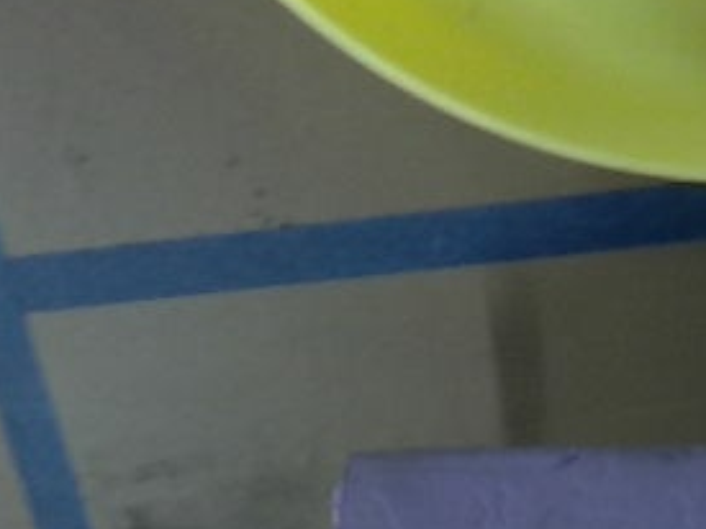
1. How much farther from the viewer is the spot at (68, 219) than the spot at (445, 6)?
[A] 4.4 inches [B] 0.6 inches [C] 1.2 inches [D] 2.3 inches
[C]
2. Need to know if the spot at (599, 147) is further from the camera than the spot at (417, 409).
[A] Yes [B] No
[B]
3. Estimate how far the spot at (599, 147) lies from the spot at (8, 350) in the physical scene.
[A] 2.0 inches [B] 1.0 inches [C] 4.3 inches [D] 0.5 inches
[C]
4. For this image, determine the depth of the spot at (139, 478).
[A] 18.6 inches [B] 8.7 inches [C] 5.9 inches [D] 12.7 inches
[B]
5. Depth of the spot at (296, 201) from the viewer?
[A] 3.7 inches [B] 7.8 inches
[B]
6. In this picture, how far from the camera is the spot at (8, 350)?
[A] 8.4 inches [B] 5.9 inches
[A]
